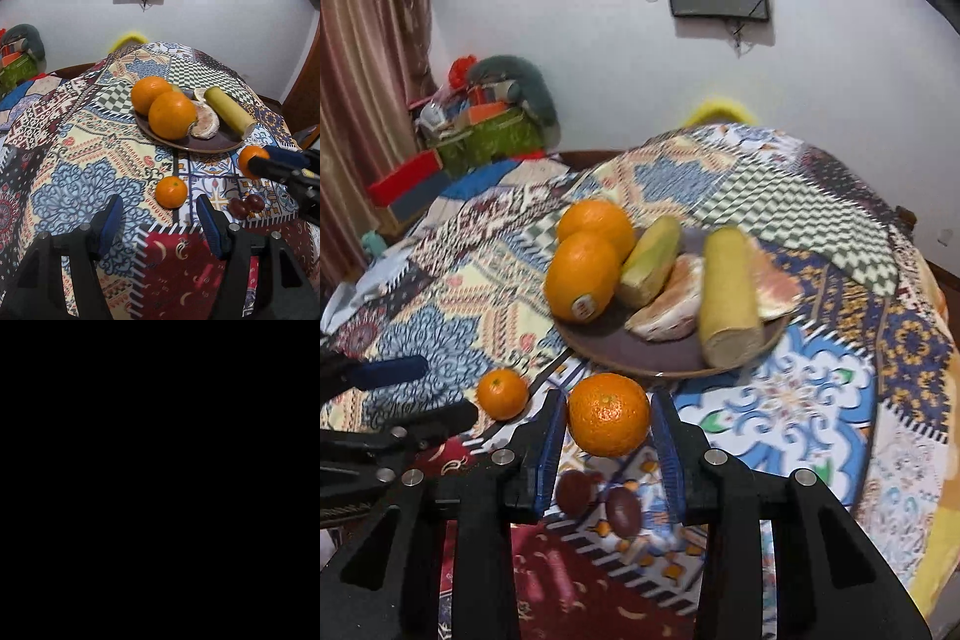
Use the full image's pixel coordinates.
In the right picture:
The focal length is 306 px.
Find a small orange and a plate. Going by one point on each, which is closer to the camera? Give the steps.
Small orange: at (609, 413), depth ≈ 11.2 cm
Plate: at (614, 355), depth ≈ 19.7 cm
Comparison: 11.2 < 19.7
Closer to the camera: small orange
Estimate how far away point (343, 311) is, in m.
0.618
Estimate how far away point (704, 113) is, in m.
1.052
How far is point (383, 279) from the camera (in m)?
0.596
